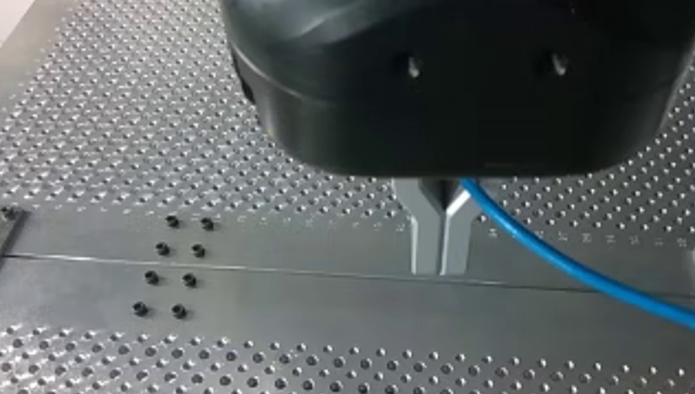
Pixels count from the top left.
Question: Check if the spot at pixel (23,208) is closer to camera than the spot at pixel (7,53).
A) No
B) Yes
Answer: B

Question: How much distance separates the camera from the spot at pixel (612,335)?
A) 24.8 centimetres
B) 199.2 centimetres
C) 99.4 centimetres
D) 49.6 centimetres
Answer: D

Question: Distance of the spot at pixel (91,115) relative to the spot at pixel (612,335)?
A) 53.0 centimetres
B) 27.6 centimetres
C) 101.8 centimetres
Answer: A

